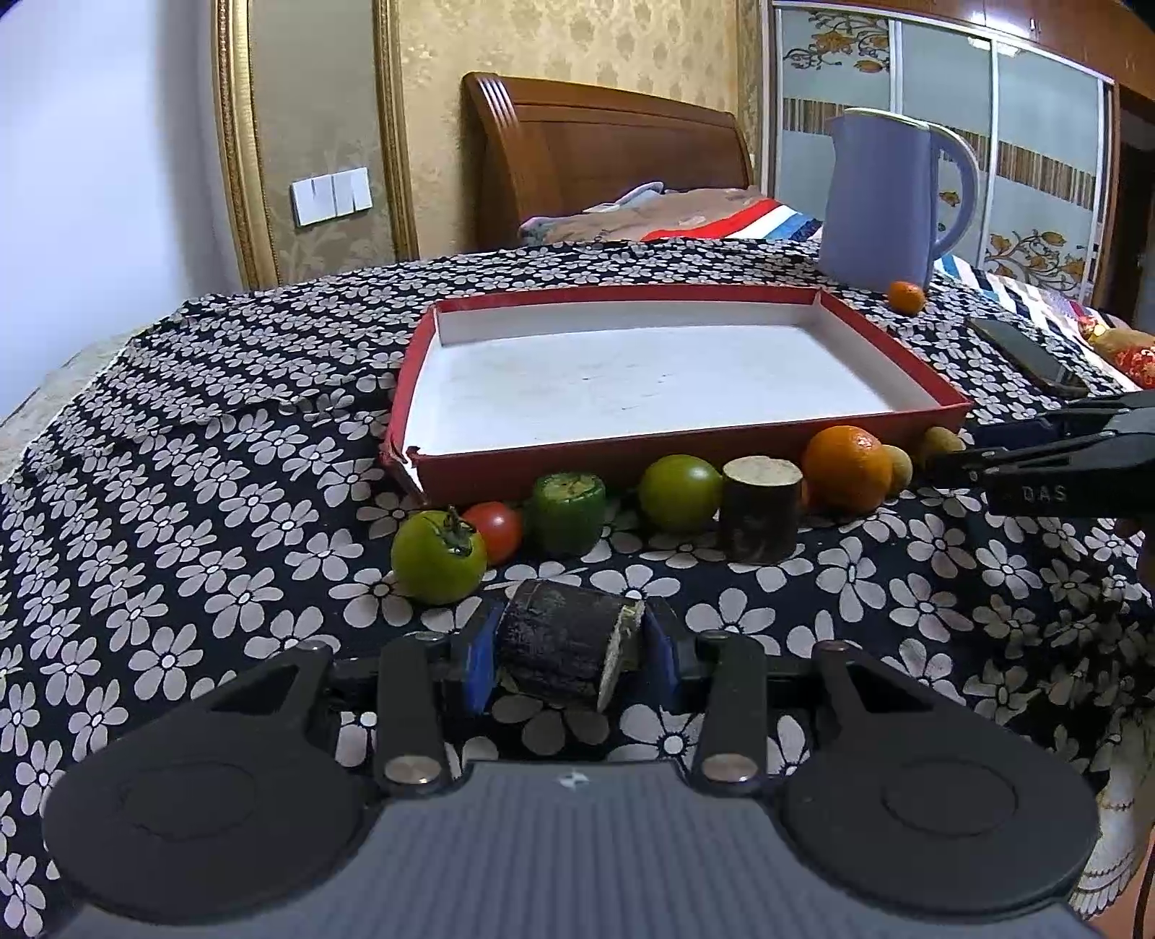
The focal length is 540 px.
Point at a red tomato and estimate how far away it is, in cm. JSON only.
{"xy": [499, 523], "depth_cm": 21.3}
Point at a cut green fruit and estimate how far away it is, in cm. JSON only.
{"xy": [567, 503], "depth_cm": 21.3}
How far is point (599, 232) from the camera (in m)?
1.130
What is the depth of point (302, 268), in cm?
89.1
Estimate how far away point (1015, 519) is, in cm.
21.2
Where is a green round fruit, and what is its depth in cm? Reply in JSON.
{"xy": [679, 490], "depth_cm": 21.5}
